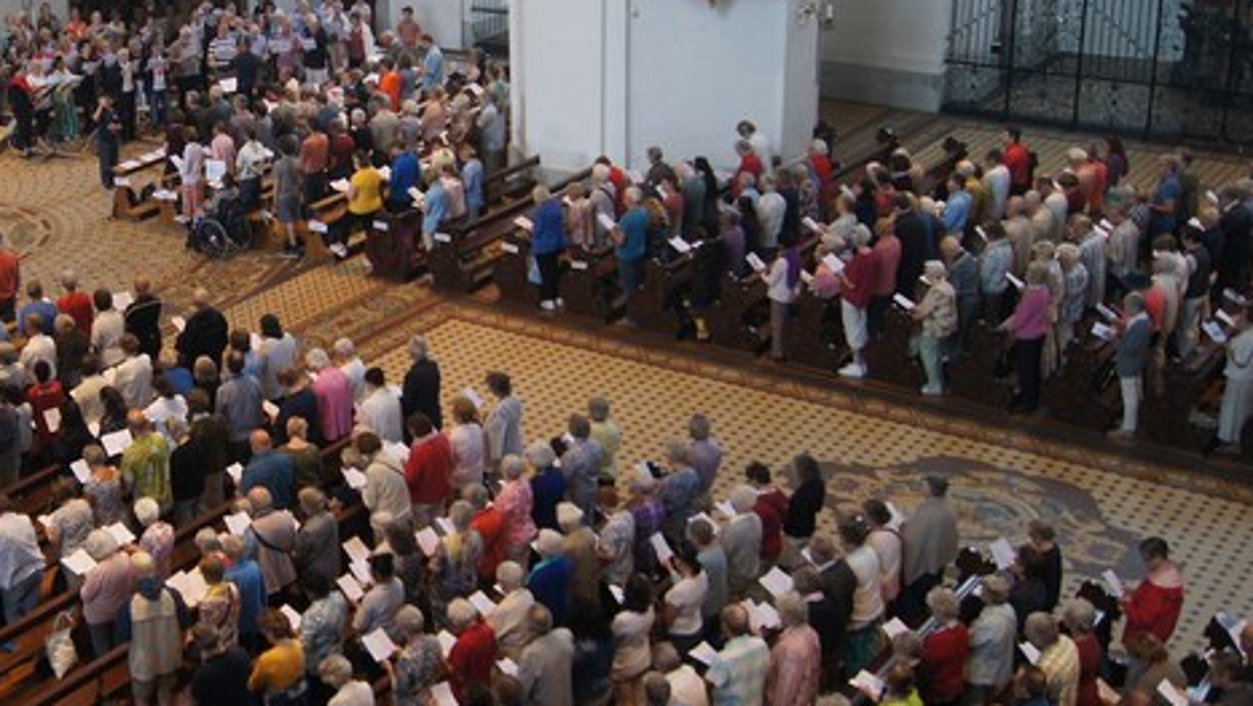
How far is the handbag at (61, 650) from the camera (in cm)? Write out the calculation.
Edges: (55, 617), (65, 677)
Actual span ≈ 35.1 cm
Apparent span = sqrt((65 - 55)^2 + (677 - 617)^2) = 61 px
Focal length ≈ 1910 px
Distance = focal length * actual span / apparent span = 1910 * 35.1 / 61 = 1099.0 cm
